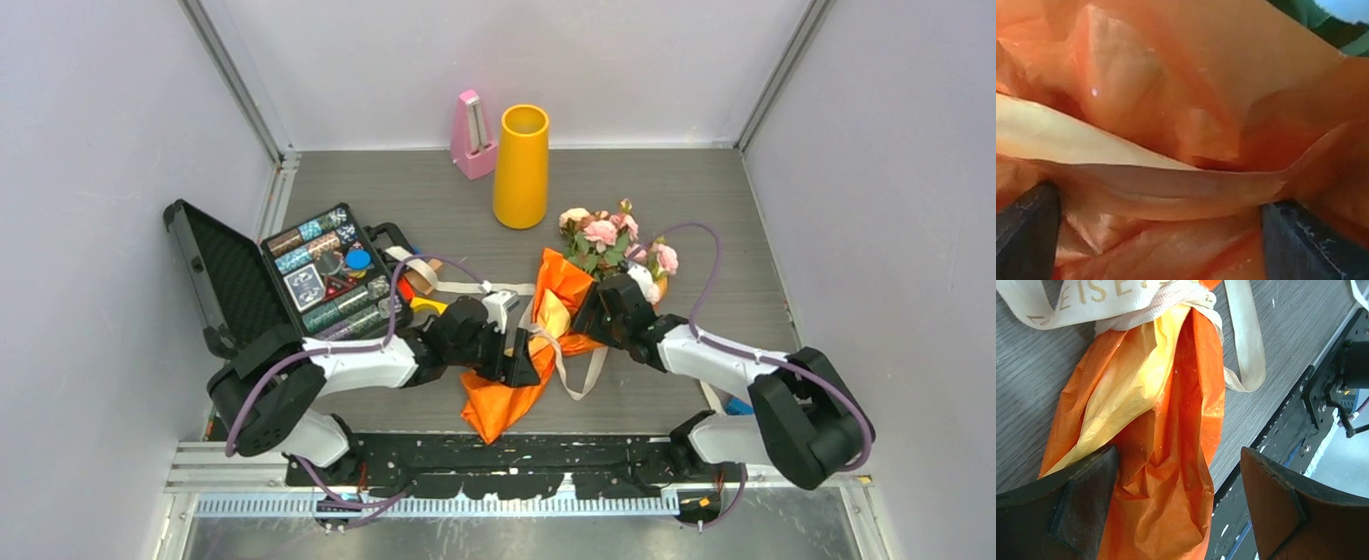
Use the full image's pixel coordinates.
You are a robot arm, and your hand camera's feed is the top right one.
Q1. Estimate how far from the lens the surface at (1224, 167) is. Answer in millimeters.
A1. 125 millimeters

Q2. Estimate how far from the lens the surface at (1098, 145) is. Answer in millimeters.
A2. 121 millimeters

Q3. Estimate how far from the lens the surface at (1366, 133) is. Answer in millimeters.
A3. 121 millimeters

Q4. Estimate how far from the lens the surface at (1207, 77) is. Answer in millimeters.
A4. 116 millimeters

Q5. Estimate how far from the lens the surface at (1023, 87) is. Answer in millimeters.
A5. 125 millimeters

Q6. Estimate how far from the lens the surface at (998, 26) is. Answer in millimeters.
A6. 121 millimeters

